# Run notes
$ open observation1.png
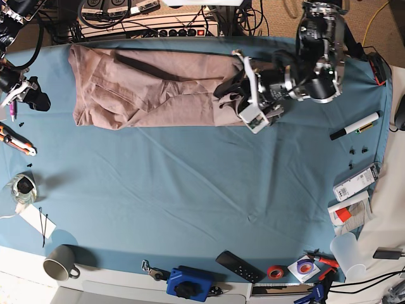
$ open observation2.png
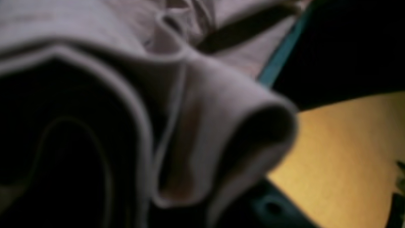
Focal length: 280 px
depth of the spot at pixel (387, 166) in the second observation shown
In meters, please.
1.85
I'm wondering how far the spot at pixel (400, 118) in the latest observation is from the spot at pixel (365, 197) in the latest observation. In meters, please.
0.72
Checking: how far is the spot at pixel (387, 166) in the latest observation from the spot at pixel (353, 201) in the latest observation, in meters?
0.42
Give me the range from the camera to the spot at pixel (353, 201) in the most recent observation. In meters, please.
1.60
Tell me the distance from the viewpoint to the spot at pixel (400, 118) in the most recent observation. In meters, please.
2.07
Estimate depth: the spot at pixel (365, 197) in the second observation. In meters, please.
1.67
